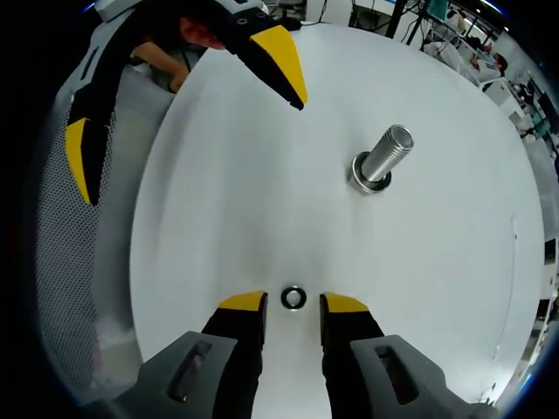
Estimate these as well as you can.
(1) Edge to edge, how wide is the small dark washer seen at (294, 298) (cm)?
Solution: 1.9 centimeters.
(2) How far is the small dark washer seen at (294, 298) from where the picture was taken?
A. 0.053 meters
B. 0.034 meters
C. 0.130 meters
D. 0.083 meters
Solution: C.
